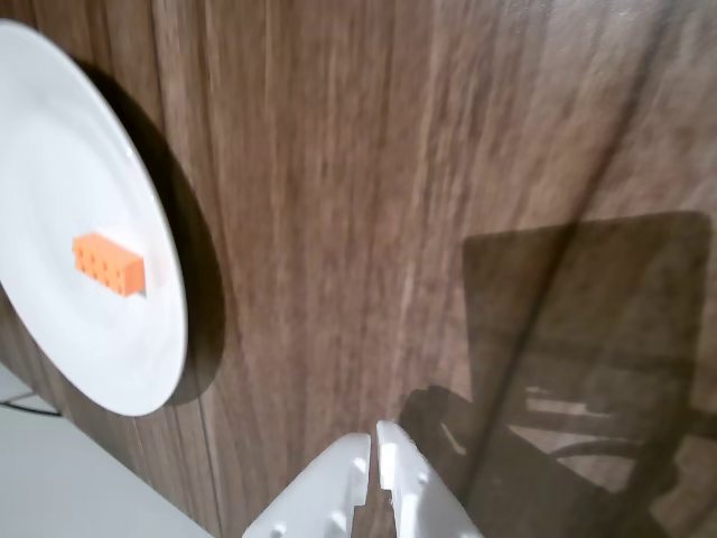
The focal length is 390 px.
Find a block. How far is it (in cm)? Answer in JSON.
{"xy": [109, 263], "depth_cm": 17.8}
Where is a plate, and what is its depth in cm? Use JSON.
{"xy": [67, 135], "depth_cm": 18.7}
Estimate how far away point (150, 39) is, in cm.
14.7
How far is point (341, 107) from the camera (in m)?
0.114
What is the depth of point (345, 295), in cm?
13.6
